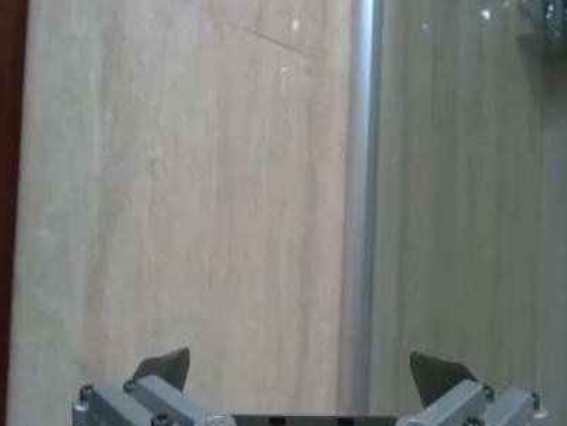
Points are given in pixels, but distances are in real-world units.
- distance the spot at (503, 372) to the spot at (46, 392): 1019 mm
- the spot at (513, 175) z distance from camera: 1150 mm
- front-most of the spot at (544, 269), the spot at (240, 89): the spot at (240, 89)
- the spot at (503, 372)/the spot at (46, 392) closer to camera: the spot at (46, 392)
- the spot at (216, 30) camera range: 606 mm
- depth at the spot at (86, 346): 494 mm
- the spot at (240, 89) → the spot at (544, 269) length: 1038 mm
